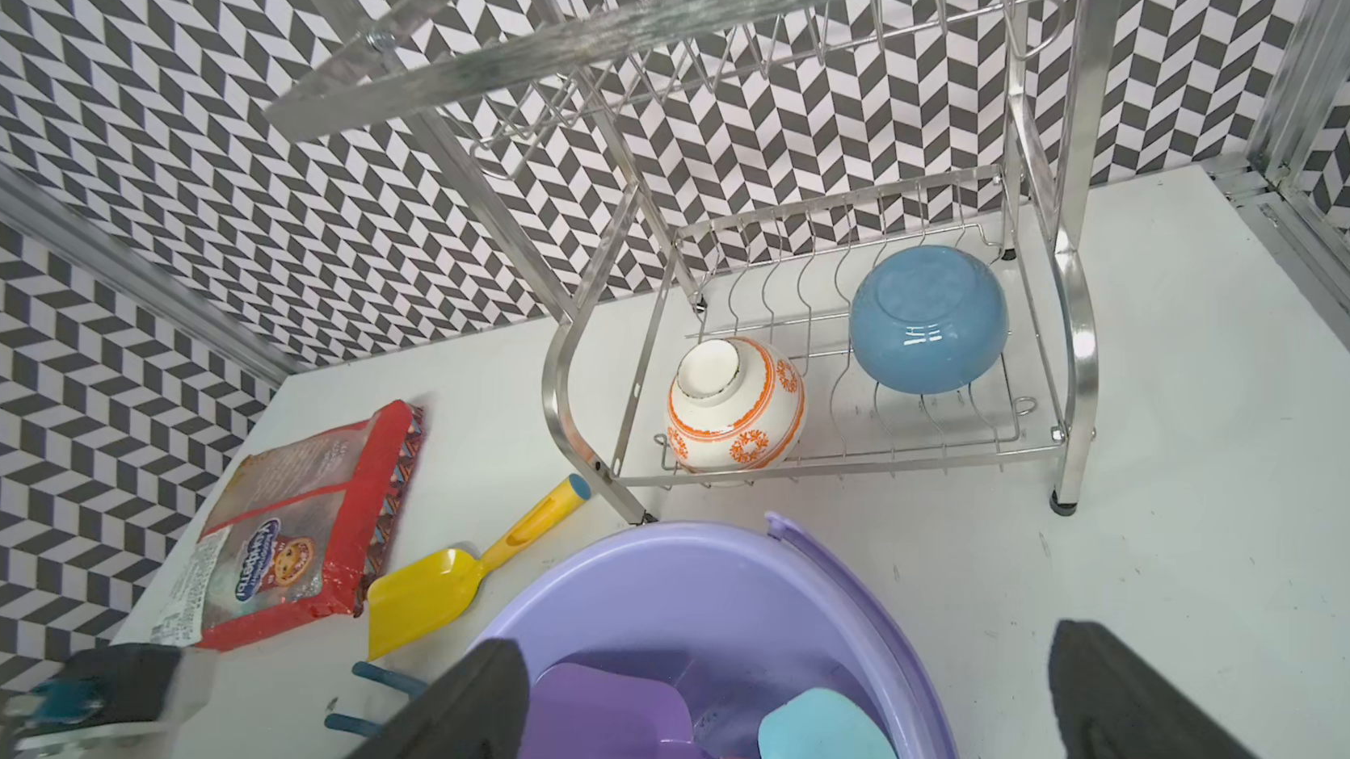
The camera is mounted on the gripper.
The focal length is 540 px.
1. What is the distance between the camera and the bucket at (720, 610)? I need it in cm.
27.4 cm
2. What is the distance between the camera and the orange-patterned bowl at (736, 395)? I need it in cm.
36.4 cm
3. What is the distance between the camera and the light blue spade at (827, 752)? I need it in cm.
23.2 cm
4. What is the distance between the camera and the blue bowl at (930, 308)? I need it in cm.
36.2 cm
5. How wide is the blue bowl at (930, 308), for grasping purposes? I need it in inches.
4.1 in
